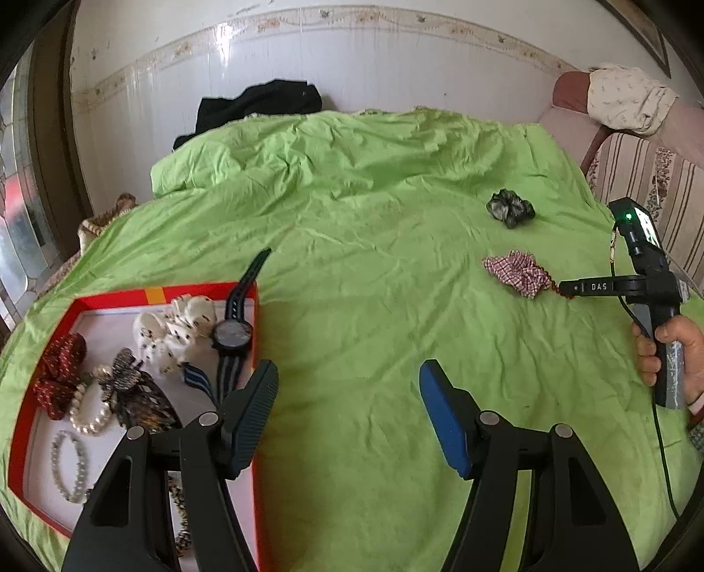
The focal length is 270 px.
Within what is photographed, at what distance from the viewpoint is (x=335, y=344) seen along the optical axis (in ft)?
0.758

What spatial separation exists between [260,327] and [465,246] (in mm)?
294

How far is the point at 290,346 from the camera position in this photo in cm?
22.9

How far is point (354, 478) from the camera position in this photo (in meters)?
0.140

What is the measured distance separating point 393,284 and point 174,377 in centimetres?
23.7

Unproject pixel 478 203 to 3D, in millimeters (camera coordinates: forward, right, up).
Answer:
(483, 261, 185)

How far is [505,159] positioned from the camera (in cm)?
50.6

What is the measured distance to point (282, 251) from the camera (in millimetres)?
357

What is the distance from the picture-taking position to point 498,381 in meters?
0.195

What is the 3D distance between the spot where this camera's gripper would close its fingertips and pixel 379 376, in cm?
8.3

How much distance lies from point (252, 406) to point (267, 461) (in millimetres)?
101

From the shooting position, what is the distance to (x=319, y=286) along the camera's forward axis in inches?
11.62

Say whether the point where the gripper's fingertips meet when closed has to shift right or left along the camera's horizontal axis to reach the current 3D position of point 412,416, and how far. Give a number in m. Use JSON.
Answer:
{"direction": "right", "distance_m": 0.045}

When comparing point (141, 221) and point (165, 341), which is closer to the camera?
point (165, 341)

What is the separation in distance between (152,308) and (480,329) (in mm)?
348

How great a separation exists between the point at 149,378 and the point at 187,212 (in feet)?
1.212

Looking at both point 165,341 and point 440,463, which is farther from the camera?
point 165,341

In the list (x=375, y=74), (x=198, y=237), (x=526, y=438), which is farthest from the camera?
(x=375, y=74)

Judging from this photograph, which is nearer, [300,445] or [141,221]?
[300,445]

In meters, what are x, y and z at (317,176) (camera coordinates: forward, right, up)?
(0.490, -0.064, 0.231)

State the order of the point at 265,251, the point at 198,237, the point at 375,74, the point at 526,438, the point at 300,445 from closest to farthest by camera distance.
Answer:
the point at 526,438, the point at 300,445, the point at 265,251, the point at 198,237, the point at 375,74

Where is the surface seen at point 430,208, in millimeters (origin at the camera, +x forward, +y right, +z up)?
(465, 148, 158)

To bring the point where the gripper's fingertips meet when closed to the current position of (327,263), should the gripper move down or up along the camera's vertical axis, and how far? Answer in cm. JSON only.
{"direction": "up", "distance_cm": 7.3}

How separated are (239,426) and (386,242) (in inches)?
13.00

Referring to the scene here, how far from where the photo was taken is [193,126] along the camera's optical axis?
657mm

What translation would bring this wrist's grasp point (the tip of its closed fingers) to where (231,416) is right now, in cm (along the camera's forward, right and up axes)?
(-5.8, -3.7, -0.3)

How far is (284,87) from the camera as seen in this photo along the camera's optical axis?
1.840 ft
